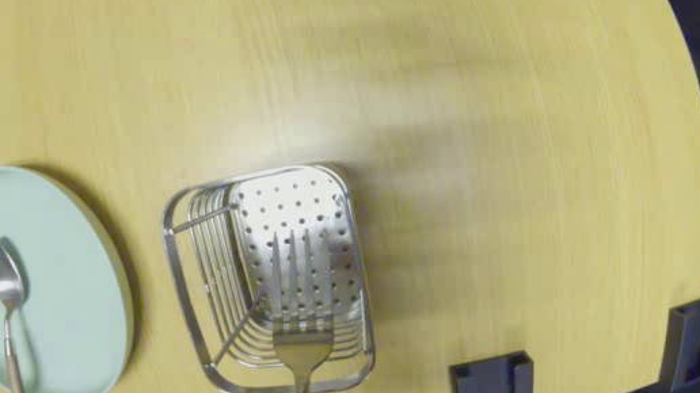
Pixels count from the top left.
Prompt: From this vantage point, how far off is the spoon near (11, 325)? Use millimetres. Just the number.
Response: 255

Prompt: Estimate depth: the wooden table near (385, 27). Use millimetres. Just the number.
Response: 249

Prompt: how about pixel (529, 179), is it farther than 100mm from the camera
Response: Yep.

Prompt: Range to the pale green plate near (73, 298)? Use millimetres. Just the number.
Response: 254

